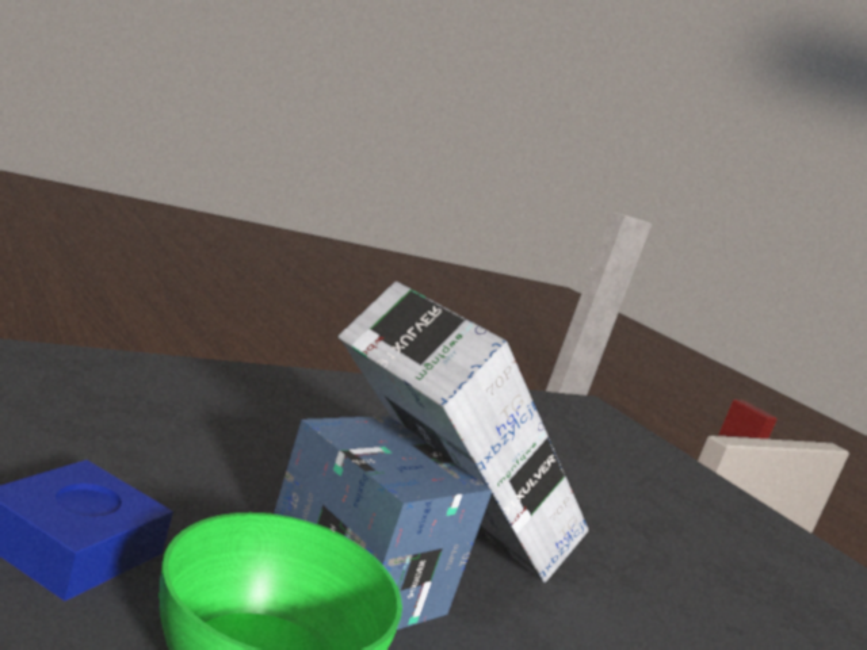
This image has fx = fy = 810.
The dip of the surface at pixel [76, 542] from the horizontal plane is 1 degree.
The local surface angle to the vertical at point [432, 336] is 40 degrees.
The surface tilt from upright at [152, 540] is 0 degrees.
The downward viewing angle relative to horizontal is 13 degrees.
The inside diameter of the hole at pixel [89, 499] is 3.0 centimeters.
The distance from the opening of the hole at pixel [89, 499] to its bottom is 0.3 centimeters.
